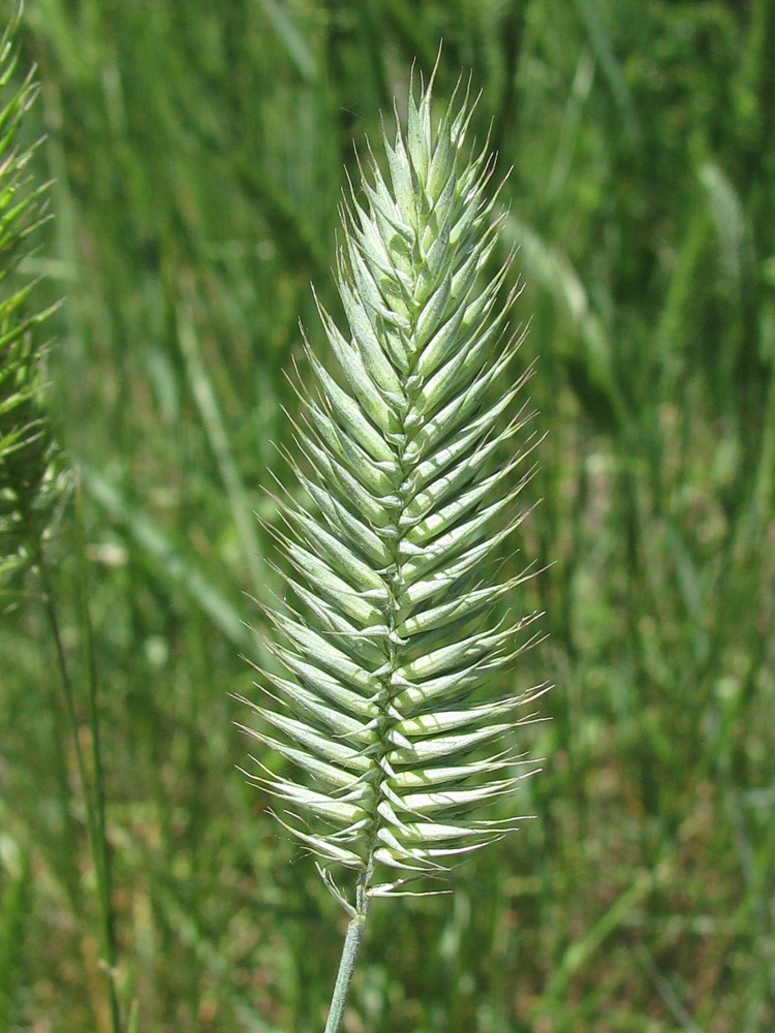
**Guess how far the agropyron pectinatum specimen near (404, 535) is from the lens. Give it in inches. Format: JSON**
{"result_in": 4.2}

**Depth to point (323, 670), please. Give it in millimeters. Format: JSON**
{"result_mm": 108}

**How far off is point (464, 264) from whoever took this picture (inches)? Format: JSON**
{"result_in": 4.1}

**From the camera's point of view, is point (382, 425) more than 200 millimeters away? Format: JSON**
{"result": false}

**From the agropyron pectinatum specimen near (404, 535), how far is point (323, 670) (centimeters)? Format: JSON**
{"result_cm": 1.1}

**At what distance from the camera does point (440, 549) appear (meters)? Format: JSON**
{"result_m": 0.103}

